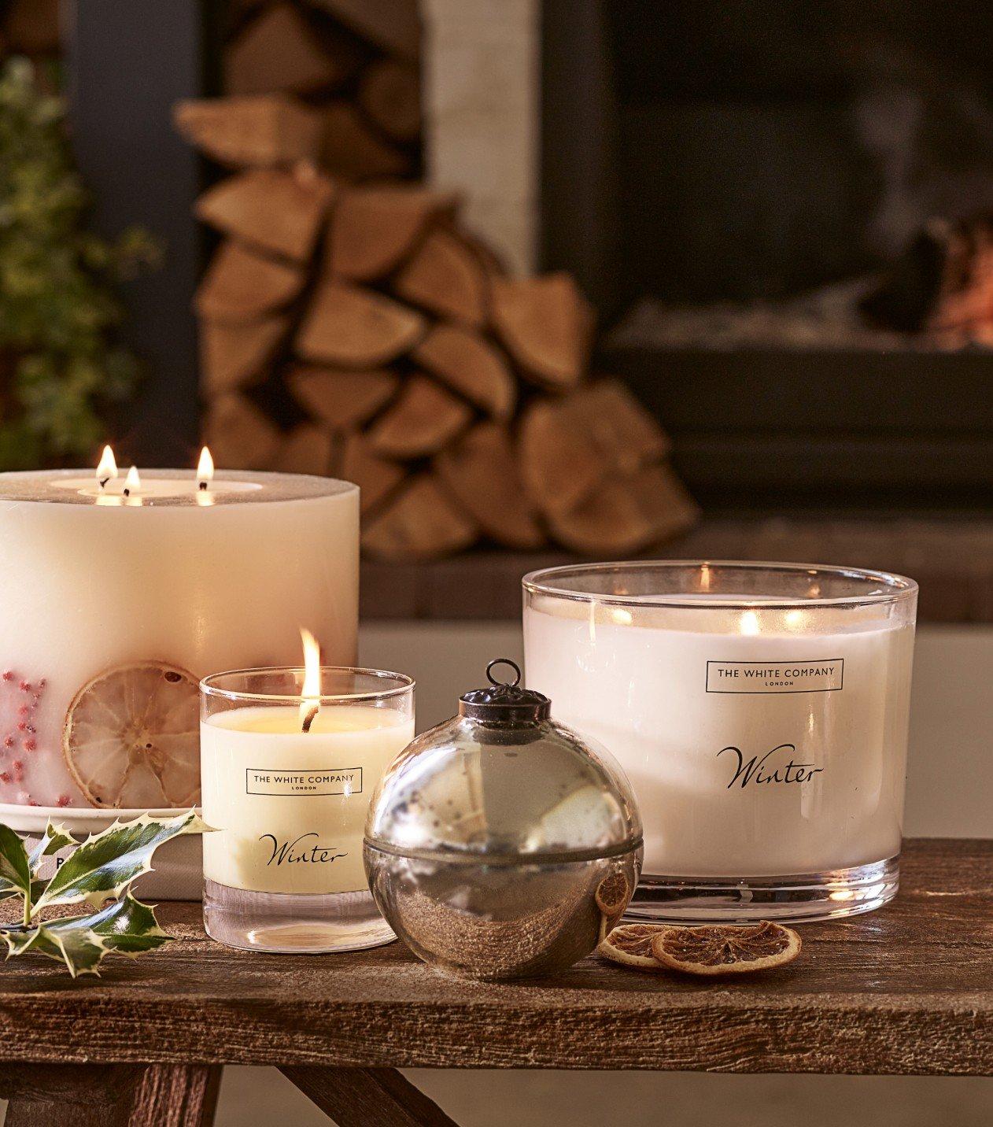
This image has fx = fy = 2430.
So how far away from us is the silver glass ornament in this picture? In centimeters, please. Round it. approximately 78 centimetres
From the camera, how far is the dried orange slice near [135, 737]? In centimeters, please. Round it. approximately 89 centimetres
What's the z-distance of the holly leaf near [112, 860] from the camera? In centimeters, please. Round it. approximately 84 centimetres
